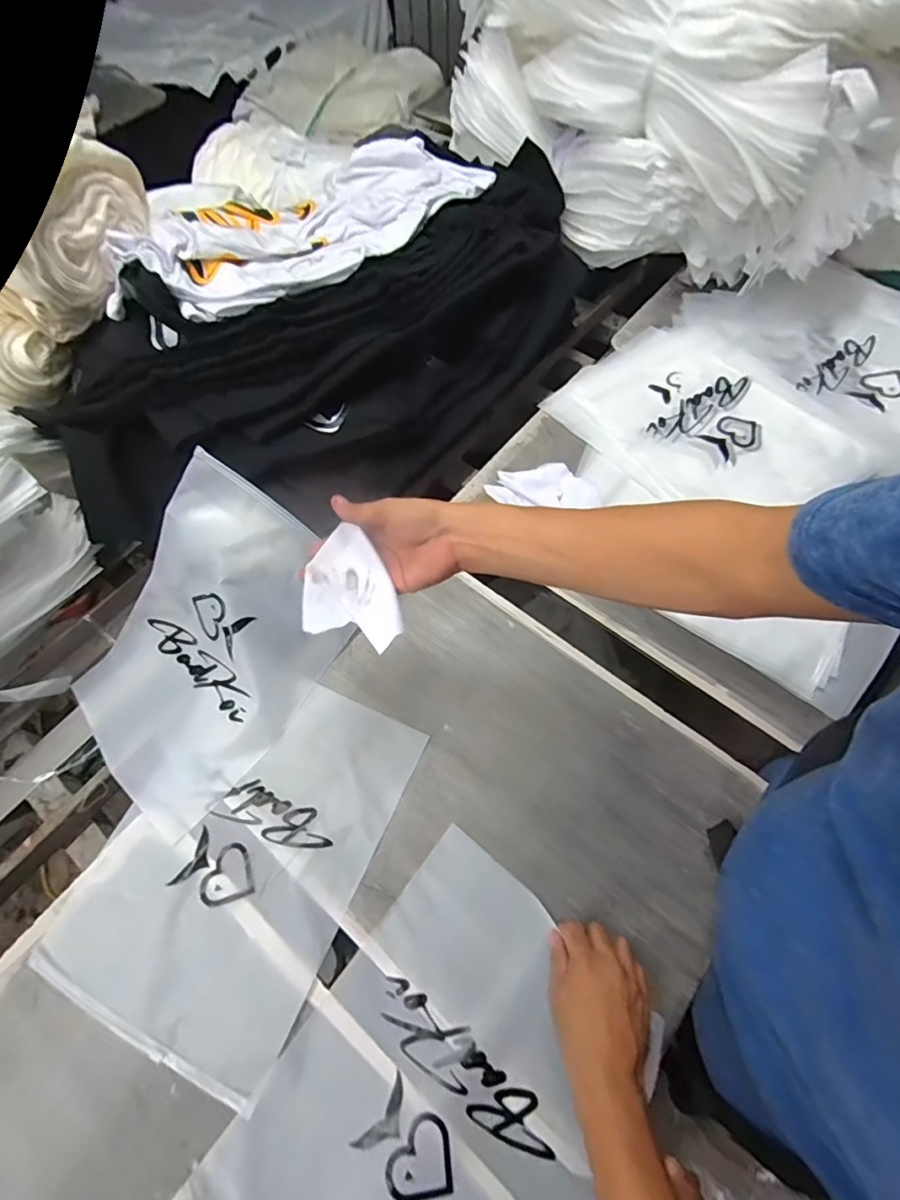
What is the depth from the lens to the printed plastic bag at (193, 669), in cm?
59.8
